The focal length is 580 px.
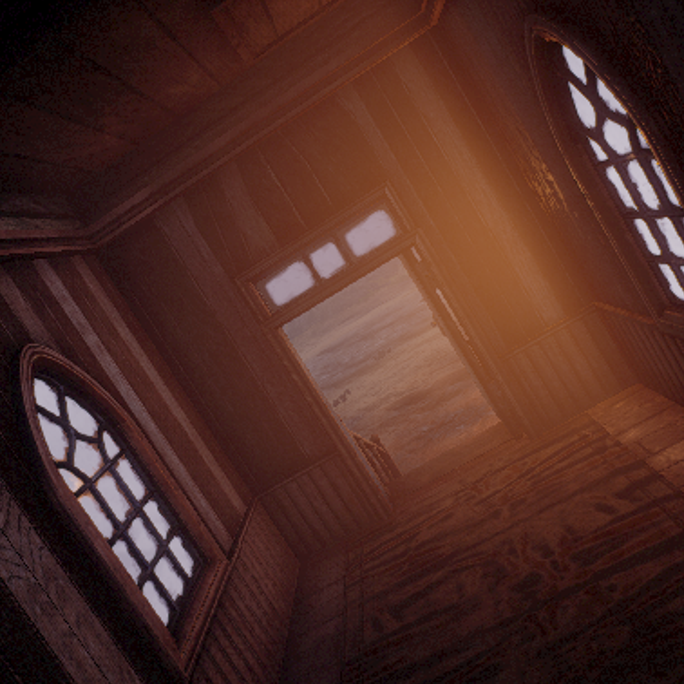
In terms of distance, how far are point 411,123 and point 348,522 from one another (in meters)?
3.90

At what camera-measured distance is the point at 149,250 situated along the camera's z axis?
5501 millimetres

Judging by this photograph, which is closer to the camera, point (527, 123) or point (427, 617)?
point (427, 617)

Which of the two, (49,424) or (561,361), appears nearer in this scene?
(561,361)

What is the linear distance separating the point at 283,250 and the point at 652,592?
3.80 metres

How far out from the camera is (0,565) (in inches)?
110

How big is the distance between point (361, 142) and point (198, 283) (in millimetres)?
2039

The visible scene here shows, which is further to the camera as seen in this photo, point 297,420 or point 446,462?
point 446,462

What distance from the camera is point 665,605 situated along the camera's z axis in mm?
3224

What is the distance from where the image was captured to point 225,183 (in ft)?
17.6

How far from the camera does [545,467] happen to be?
5090mm

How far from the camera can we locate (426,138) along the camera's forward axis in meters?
5.24

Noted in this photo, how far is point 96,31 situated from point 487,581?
170 inches

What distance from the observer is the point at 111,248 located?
217 inches

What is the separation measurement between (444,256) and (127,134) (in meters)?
3.03

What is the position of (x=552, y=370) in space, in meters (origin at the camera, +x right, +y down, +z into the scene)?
(1.96, 0.25, 5.57)

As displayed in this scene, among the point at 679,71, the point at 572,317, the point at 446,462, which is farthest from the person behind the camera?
the point at 446,462

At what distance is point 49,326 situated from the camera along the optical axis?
13.8 ft

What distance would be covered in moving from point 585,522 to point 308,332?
1062 inches

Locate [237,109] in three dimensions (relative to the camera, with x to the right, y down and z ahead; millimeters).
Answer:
(-967, -2137, 5181)

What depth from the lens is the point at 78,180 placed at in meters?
5.17

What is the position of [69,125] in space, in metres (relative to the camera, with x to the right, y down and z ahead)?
(-2.00, -1.58, 4.07)

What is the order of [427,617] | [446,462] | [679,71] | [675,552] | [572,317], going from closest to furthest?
[679,71]
[675,552]
[427,617]
[572,317]
[446,462]
